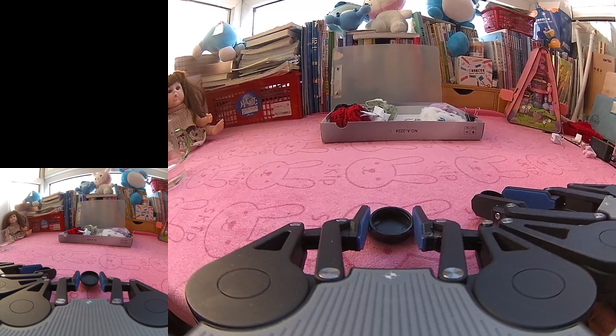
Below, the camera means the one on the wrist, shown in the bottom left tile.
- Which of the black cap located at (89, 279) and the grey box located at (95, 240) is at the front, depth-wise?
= black cap
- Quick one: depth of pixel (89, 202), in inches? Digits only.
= 22.5
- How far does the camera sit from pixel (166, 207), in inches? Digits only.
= 16.4
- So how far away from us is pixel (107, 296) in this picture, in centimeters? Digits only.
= 13.7
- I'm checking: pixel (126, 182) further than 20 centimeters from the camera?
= Yes.
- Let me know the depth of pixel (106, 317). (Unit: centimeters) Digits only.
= 4.2
